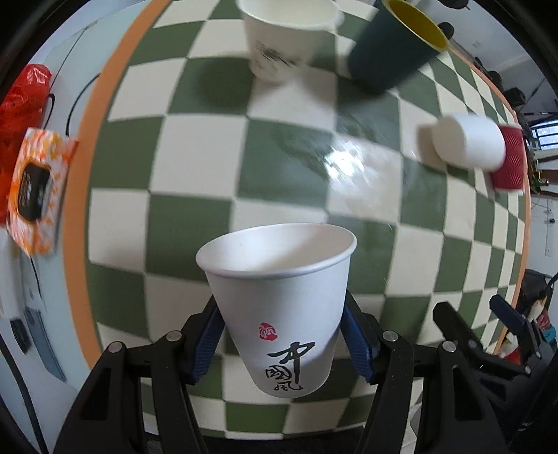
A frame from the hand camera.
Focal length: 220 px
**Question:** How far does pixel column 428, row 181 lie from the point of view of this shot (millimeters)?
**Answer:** 213 mm

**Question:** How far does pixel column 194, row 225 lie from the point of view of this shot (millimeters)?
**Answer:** 186 mm

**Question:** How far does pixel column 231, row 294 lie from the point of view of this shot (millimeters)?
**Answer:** 78 mm

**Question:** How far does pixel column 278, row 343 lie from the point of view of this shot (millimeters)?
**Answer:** 82 mm

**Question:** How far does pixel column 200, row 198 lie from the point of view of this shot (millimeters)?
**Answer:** 185 mm

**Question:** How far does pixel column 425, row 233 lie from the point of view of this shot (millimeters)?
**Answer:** 218 mm

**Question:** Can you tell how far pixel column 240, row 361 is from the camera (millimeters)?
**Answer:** 203 mm

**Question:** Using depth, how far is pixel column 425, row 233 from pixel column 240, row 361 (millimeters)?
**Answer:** 263 mm

